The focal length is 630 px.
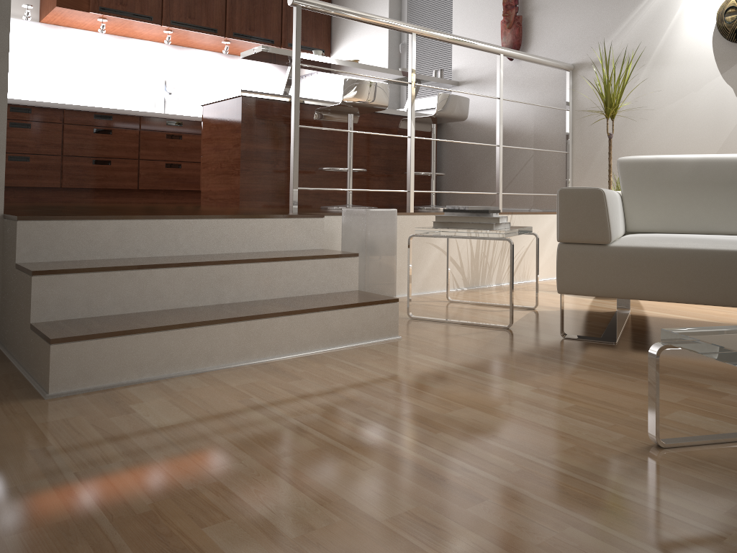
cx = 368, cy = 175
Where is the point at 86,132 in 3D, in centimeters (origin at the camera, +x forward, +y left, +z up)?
(521, 233, 35)

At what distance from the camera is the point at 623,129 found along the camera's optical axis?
4147 mm

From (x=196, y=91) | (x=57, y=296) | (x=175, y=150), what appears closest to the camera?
(x=57, y=296)

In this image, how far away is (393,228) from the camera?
2944 millimetres

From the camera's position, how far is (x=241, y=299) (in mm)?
2246

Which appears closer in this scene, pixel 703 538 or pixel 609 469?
pixel 703 538

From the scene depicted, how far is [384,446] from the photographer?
134 cm

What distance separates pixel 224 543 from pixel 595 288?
166 centimetres

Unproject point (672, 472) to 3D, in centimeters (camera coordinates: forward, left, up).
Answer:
(123, -59, -58)

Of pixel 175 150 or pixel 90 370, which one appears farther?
pixel 175 150

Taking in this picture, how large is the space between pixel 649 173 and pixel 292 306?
5.51ft

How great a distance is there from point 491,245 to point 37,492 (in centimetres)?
306

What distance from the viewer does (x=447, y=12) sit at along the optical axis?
5647 mm

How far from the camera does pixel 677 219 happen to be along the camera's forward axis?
2.68m

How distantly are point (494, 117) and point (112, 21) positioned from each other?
3.39m

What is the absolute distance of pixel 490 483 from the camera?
3.85 feet

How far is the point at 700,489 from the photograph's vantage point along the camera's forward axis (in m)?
1.16

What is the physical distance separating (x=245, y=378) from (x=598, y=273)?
127cm

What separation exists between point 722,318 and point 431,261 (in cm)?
144

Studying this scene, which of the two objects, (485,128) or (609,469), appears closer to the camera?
(609,469)

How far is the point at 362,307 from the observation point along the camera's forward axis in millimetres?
2271

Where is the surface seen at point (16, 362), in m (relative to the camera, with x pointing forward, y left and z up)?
(1.93, 1.08, -0.57)

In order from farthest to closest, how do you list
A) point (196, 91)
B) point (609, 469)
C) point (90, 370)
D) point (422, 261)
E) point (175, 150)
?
point (196, 91), point (175, 150), point (422, 261), point (90, 370), point (609, 469)
